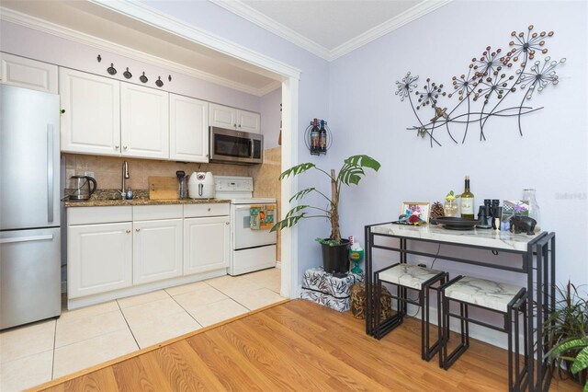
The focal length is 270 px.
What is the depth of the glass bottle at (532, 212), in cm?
160.9
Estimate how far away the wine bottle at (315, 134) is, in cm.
260.0
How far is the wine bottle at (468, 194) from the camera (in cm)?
177.7
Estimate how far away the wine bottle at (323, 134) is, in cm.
263.1
